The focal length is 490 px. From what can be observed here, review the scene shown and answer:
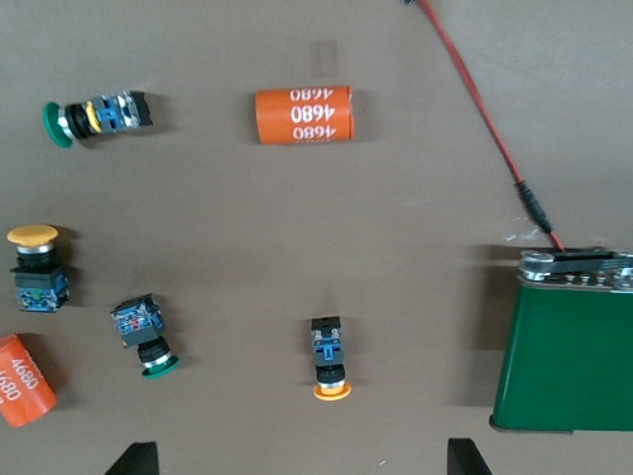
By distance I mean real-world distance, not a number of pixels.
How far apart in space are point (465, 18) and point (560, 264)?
0.23 m

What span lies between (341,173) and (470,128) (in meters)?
0.13

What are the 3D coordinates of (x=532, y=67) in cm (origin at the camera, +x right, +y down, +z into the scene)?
(19.3, -15.1, 43.5)

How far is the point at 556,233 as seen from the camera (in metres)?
0.48

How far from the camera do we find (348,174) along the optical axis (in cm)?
46.3

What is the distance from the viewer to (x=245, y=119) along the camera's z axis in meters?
0.45

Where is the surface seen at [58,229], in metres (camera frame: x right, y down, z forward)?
(-0.246, -0.007, 0.477)

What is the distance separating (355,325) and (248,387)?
13.6 cm

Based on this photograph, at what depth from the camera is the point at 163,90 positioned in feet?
1.45

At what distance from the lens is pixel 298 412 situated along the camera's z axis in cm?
53.4

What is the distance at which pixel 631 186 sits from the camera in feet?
1.52

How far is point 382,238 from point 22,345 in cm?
37.8

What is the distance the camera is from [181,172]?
0.46 meters

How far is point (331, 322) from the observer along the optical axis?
48.6 cm

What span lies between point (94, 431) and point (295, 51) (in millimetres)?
452

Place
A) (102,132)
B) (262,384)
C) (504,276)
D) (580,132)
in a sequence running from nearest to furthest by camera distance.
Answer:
(102,132)
(580,132)
(504,276)
(262,384)

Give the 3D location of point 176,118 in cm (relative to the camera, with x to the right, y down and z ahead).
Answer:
(-12.5, -10.6, 44.9)

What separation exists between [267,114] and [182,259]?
0.17 m

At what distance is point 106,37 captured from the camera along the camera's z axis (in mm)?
430

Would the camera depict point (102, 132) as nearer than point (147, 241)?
Yes

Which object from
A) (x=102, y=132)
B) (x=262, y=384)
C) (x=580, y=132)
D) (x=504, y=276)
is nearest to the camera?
(x=102, y=132)

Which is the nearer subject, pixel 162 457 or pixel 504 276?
pixel 504 276

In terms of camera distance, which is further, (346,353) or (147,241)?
(346,353)
